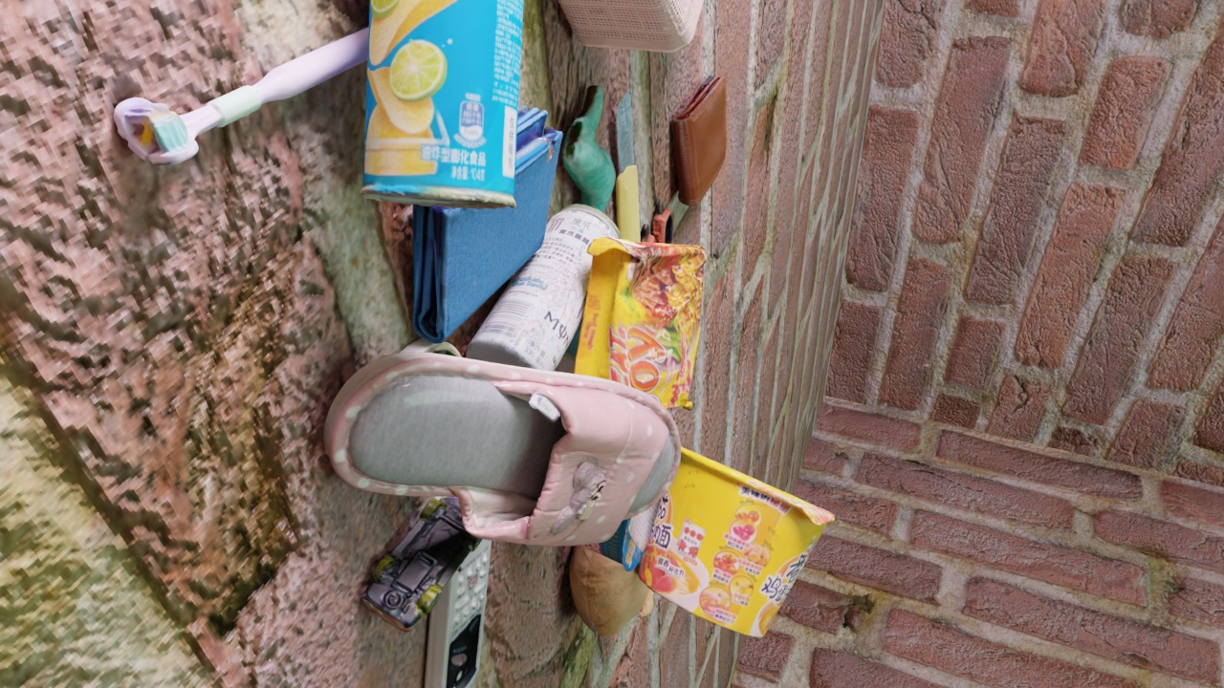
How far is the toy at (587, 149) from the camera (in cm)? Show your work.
Endpoints: (587, 87), (605, 210)
Physical size ≈ 9.5 cm
Size in the image = √((605 − 587)² + (210 − 87)²) = 124 px
Focal length ≈ 880 px
Distance = focal length × physical size / size in the image = 880 × 9.5 / 124 = 67.4 cm
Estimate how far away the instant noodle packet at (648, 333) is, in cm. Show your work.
Endpoints: (687, 244), (667, 408)
Physical size ≈ 11.7 cm
Size in the image = √((687 − 667)² + (408 − 244)²) = 165 px
Distance = focal length × physical size / size in the image = 880 × 11.7 / 165 = 62.4 cm
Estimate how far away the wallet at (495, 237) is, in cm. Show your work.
Endpoints: (545, 111), (419, 336)
Physical size ≈ 15.5 cm
Size in the image = √((545 − 419)² + (336 − 111)²) = 258 px
Distance = focal length × physical size / size in the image = 880 × 15.5 / 258 = 52.9 cm
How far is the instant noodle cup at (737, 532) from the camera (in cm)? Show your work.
Endpoints: (658, 506), (801, 570)
Physical size ≈ 12.3 cm
Size in the image = √((801 − 658)² + (570 − 506)²) = 157 px
Distance = focal length × physical size / size in the image = 880 × 12.3 / 157 = 68.9 cm
